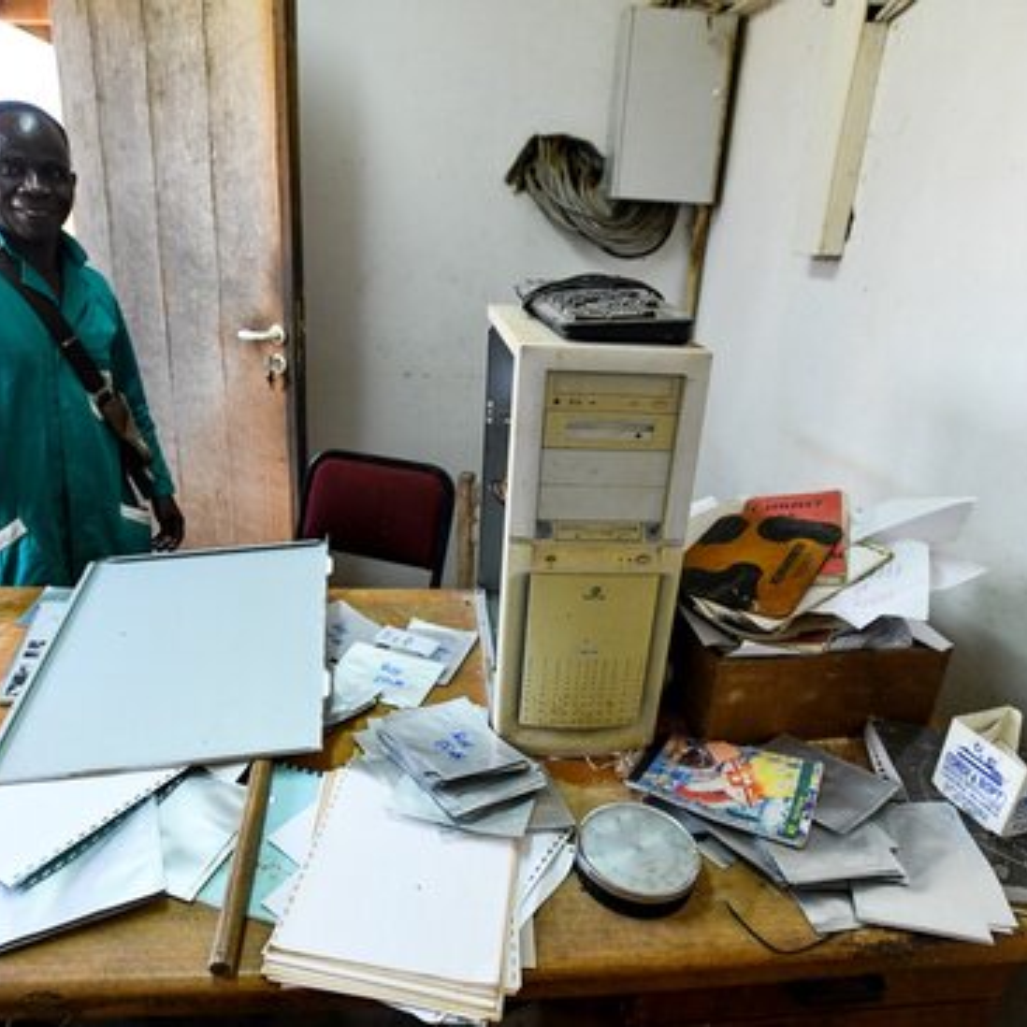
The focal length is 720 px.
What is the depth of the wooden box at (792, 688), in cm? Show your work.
Edge pixels: (670, 675), (937, 703)
Physical span ≈ 34.7 cm
Span in pixels = √((937 - 670)² + (703 - 675)²) = 268 px
Distance = focal length · physical span / span in pixels = 720 · 34.7 / 268 = 93.2 cm
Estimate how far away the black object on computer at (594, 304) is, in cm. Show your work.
Edge pixels: (522, 308), (689, 314)
Physical span ≈ 19.1 cm
Span in pixels = √((689 - 522)² + (314 - 308)²) = 167 px
Distance = focal length · physical span / span in pixels = 720 · 19.1 / 167 = 82.3 cm
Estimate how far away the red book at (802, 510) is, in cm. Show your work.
Edge pixels: (742, 511), (848, 511)
Physical span ≈ 15.4 cm
Span in pixels = 848 - 742 = 106 px
Distance = focal length · physical span / span in pixels = 720 · 15.4 / 106 = 104.6 cm
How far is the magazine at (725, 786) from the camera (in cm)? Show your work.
Edge pixels: (629, 778), (813, 824)
Physical span ≈ 22.0 cm
Span in pixels = √((813 - 629)² + (824 - 778)²) = 190 px
Distance = focal length · physical span / span in pixels = 720 · 22.0 / 190 = 83.4 cm
